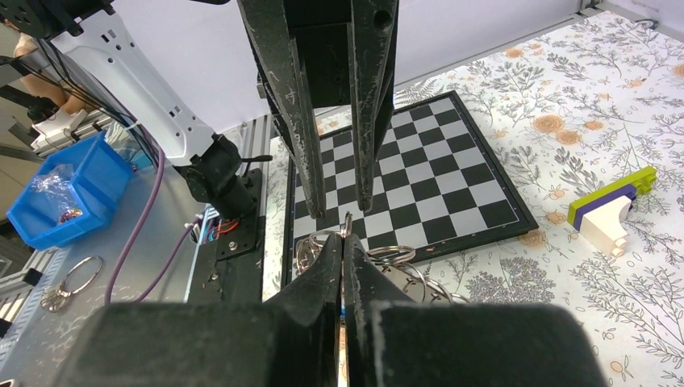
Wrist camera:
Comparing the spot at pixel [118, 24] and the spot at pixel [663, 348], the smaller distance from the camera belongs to the spot at pixel [663, 348].
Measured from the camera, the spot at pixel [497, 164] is 0.463 meters away.
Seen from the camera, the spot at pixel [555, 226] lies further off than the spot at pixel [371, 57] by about 0.256 meters.
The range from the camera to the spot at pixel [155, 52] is 0.705 meters.
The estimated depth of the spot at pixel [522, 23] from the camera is 0.746 meters.
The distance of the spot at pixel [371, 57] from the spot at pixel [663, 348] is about 0.354 meters.
